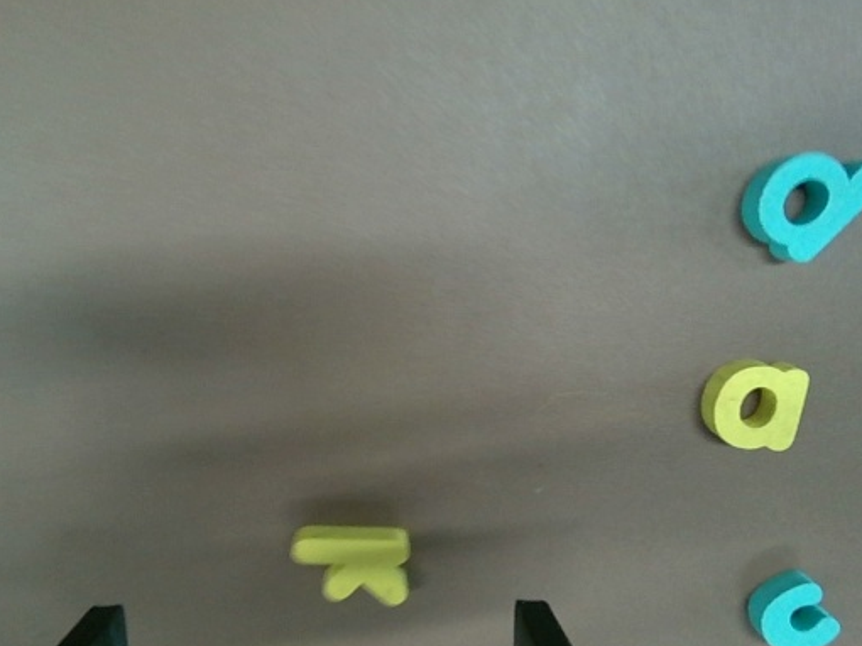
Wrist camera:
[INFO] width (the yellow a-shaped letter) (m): 0.028
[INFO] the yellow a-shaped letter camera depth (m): 0.188
